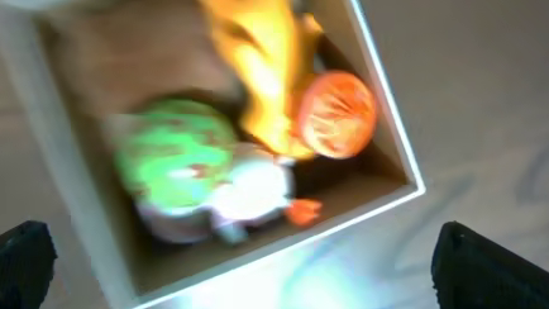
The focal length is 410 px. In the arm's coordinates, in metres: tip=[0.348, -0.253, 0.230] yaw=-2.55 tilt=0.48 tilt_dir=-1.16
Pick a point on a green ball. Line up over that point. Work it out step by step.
Green ball: at (175, 156)
Spot straight below the gripper: (210, 162)
Offset right in the image: about -0.019 m
Offset up in the image: about 0.003 m
Image right, in the arm's axes = (cos(yaw), sin(yaw)) = (cos(-2.55), sin(-2.55)) = (-0.830, -0.558)
Image up, in the arm's axes = (-sin(yaw), cos(yaw)) = (0.558, -0.830)
Move = offset right * image right + offset up * image up = -0.019 * (-0.830, -0.558) + 0.003 * (0.558, -0.830) = (0.017, 0.008) m
New position = tip + move = (0.348, -0.253) + (0.017, 0.008) = (0.365, -0.245) m
Distance to move = sqrt(0.017^2 + 0.008^2) = 0.019 m
Already lined up (within 0.02 m)? 0.019 < 0.02, so yes
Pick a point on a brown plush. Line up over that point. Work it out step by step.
Brown plush: at (138, 53)
Spot straight below the gripper: (210, 162)
Offset right in the image: about -0.044 m
Offset up in the image: about 0.062 m
Image right, in the arm's axes = (cos(yaw), sin(yaw)) = (cos(-2.55), sin(-2.55)) = (-0.830, -0.558)
Image up, in the arm's axes = (-sin(yaw), cos(yaw)) = (0.558, -0.830)
Move = offset right * image right + offset up * image up = -0.044 * (-0.830, -0.558) + 0.062 * (0.558, -0.830) = (0.071, -0.027) m
New position = tip + move = (0.348, -0.253) + (0.071, -0.027) = (0.419, -0.280) m
Distance to move = sqrt(0.071^2 + (-0.027)^2) = 0.076 m
Already lined up (within 0.02 m)? 0.076 >= 0.02, so no
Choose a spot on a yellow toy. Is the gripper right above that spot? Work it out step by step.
Yellow toy: at (265, 42)
Spot straight below the gripper: (210, 162)
Offset right in the image: about 0.035 m
Offset up in the image: about 0.073 m
Image right, in the arm's axes = (cos(yaw), sin(yaw)) = (cos(-2.55), sin(-2.55)) = (-0.830, -0.558)
Image up, in the arm's axes = (-sin(yaw), cos(yaw)) = (0.558, -0.830)
Move = offset right * image right + offset up * image up = 0.035 * (-0.830, -0.558) + 0.073 * (0.558, -0.830) = (0.012, -0.080) m
New position = tip + move = (0.348, -0.253) + (0.012, -0.080) = (0.360, -0.333) m
Distance to move = sqrt(0.012^2 + (-0.080)^2) = 0.081 m
Lined up (within 0.02 m)? 0.081 >= 0.02, so no
